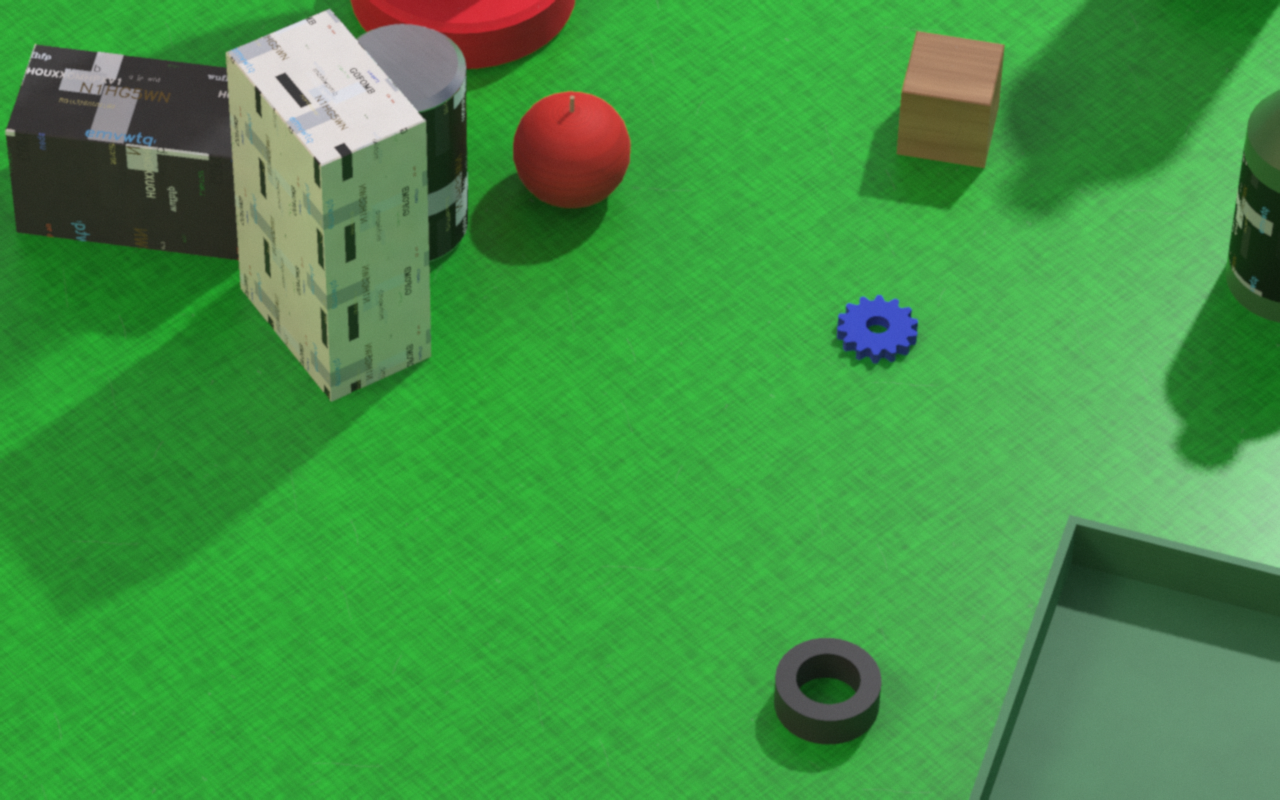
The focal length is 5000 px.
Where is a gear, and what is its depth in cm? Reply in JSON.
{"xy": [877, 342], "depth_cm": 262.1}
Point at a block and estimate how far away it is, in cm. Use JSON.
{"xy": [950, 99], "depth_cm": 268.5}
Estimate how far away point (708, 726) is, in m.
2.457
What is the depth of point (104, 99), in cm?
263.2
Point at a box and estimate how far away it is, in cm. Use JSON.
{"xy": [331, 203], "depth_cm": 249.0}
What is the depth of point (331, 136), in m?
2.480
